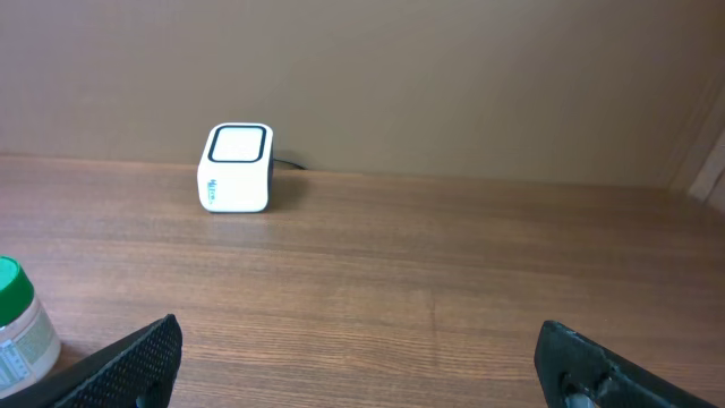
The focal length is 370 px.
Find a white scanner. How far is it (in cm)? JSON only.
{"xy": [235, 164], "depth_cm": 48.0}
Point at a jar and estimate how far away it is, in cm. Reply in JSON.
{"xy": [28, 338], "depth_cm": 23.7}
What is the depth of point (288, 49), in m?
0.55
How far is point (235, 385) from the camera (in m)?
0.27
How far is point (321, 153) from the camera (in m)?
0.62
